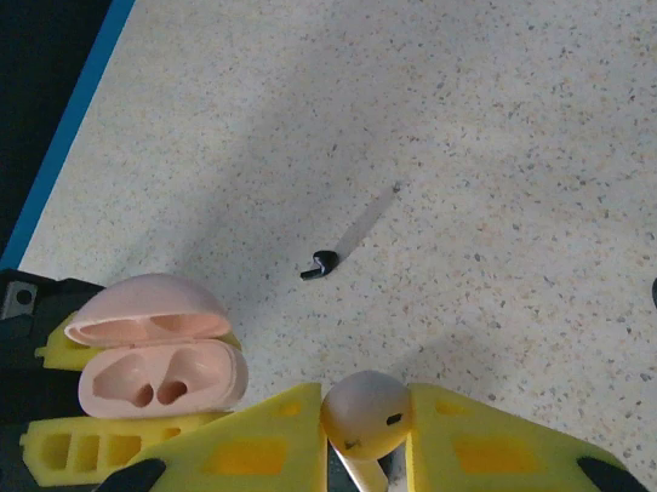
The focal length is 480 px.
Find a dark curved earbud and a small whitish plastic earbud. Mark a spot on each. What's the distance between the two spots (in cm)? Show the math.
Dark curved earbud: at (321, 262), depth ≈ 30.9 cm
Small whitish plastic earbud: at (365, 413), depth ≈ 8.0 cm
Offset in the image plane ≈ 2.8 cm
Depth offset = 30.9 - 8.0 = 22.9 cm
Distance = sqrt(offset in the image plane^2 + depth offset^2) = sqrt(2.8^2 + 22.9^2) = 23.1 cm
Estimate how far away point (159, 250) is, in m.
0.423
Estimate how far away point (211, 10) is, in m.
0.479
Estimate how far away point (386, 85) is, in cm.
33.3
